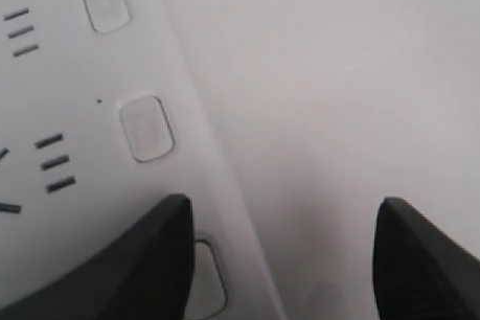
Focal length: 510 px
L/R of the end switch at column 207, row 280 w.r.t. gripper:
Left.
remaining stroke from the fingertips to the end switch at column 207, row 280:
0.9 cm.
